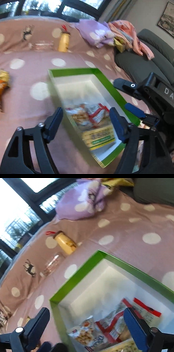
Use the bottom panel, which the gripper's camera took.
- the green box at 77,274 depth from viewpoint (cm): 28
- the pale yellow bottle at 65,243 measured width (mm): 67
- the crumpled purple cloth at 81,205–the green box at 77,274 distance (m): 0.38
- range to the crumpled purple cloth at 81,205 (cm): 42
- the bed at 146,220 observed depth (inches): 14
